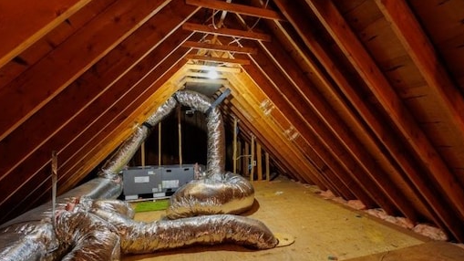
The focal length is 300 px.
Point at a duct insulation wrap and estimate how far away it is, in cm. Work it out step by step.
Position in the image: (188, 232)
Endpoints: (91, 212), (275, 237)
Span in the image = √((275 - 91)² + (237 - 212)²) = 186 px
Real span ≈ 190.0 cm
Depth = focal length × real span / span in the image = 300 × 190.0 / 186 = 306.5 cm
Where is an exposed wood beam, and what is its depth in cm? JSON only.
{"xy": [398, 113], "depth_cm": 244.8}
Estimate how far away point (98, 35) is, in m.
2.04
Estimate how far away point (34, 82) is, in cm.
189.8
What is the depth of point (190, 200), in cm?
371.5
